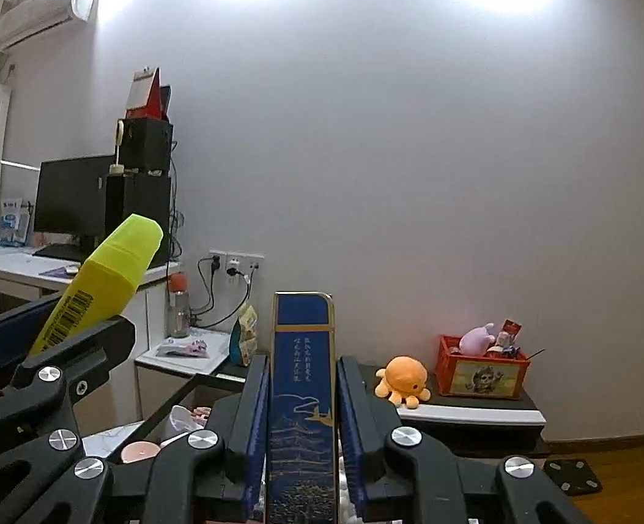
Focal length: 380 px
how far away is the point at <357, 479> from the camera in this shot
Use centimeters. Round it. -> 7
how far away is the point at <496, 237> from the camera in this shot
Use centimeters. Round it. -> 136
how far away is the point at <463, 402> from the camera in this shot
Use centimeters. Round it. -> 118
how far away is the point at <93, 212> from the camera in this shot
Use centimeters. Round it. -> 138
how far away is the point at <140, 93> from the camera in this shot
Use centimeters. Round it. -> 122
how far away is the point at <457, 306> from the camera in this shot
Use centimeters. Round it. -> 141
